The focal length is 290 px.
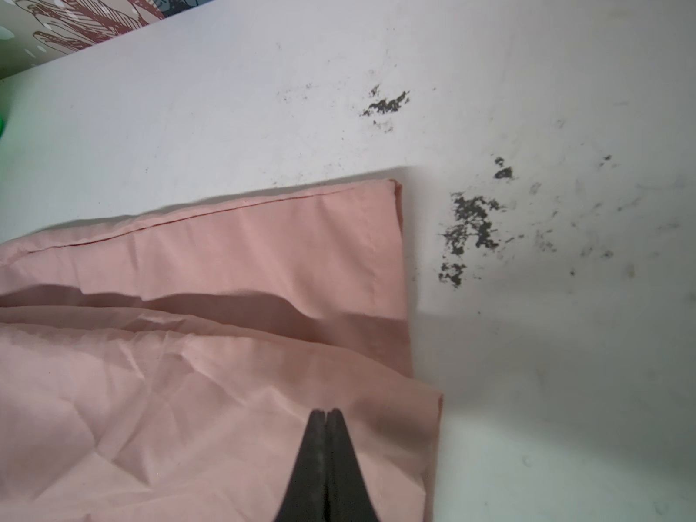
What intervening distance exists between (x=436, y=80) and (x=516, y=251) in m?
0.107

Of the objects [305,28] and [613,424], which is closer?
[613,424]

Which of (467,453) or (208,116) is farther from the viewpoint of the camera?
(208,116)

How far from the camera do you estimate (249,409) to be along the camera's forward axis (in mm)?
129

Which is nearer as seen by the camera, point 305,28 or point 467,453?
point 467,453

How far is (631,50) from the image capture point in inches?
5.93

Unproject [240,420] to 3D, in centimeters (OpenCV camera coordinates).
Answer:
(-4.8, 6.7, 12.9)

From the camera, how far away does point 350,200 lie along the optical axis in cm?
16.3

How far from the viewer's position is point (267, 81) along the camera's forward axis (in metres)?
0.225

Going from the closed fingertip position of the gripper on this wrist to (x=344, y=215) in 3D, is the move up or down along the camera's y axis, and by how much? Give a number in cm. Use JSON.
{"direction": "up", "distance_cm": 7.3}

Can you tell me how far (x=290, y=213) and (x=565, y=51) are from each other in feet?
0.545

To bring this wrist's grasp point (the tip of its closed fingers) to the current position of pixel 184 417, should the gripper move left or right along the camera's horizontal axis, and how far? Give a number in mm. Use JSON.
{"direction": "left", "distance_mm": 69}

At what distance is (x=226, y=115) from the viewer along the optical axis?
9.07 inches

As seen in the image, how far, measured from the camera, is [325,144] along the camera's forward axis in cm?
19.3

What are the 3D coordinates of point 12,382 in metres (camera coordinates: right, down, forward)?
(-0.213, 0.072, 0.171)

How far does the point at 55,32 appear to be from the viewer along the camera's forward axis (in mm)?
347

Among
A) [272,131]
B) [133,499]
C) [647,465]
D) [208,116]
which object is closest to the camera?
[647,465]

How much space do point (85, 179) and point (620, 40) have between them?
0.418 meters

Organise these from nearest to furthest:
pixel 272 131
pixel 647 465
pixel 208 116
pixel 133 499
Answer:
1. pixel 647 465
2. pixel 133 499
3. pixel 272 131
4. pixel 208 116

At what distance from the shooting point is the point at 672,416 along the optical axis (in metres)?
0.118

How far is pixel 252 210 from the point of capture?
0.588 ft

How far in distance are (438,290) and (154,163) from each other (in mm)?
254

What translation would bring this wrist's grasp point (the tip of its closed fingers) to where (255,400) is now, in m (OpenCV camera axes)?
(-0.033, 0.009, 0.033)

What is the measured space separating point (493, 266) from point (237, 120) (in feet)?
0.676

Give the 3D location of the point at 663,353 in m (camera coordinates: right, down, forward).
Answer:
(0.120, 0.033, 0.123)

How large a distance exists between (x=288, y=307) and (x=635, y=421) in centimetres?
15.2

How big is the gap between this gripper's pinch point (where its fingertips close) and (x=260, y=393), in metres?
0.045
